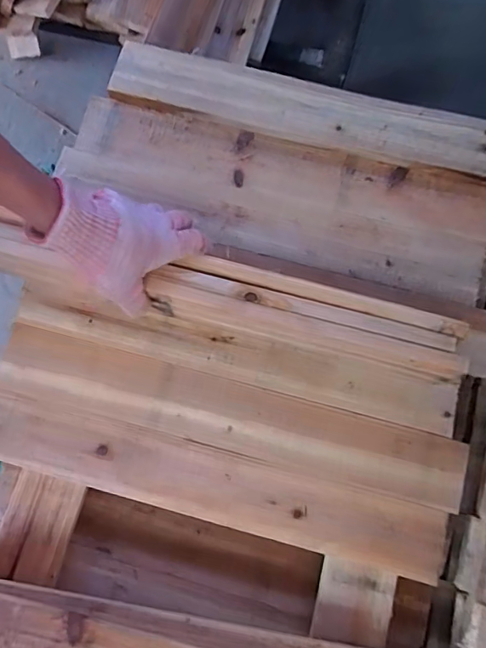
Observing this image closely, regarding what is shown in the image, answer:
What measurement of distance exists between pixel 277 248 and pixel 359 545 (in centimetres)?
32.1

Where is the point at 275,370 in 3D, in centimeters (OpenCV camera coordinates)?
(3.5, 5.0, 51.1)

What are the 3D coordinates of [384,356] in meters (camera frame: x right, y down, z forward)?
(0.134, 0.031, 0.455)

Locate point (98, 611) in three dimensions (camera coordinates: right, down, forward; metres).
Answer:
(-0.133, 0.264, 0.434)

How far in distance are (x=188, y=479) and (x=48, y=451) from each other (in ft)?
0.49

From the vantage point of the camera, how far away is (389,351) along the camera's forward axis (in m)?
0.45

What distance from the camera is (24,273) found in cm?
50.7

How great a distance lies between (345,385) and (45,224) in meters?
0.33

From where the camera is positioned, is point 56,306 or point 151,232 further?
point 56,306

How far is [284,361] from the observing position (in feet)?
1.68

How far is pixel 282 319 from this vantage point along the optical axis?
0.45 meters

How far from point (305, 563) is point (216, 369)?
22.8cm

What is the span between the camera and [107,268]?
1.330 ft

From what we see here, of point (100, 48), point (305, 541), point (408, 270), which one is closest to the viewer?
point (305, 541)

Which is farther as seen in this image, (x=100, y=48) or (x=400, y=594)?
(x=100, y=48)

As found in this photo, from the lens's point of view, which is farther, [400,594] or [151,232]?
[400,594]

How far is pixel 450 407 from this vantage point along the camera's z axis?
1.644 feet

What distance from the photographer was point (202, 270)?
0.46 meters

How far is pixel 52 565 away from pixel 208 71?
0.57 meters

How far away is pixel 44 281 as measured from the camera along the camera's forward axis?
51.5 centimetres

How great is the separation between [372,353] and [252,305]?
0.12 meters

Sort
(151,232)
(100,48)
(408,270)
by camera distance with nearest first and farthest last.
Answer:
(151,232) < (408,270) < (100,48)

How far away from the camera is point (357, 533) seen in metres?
0.48
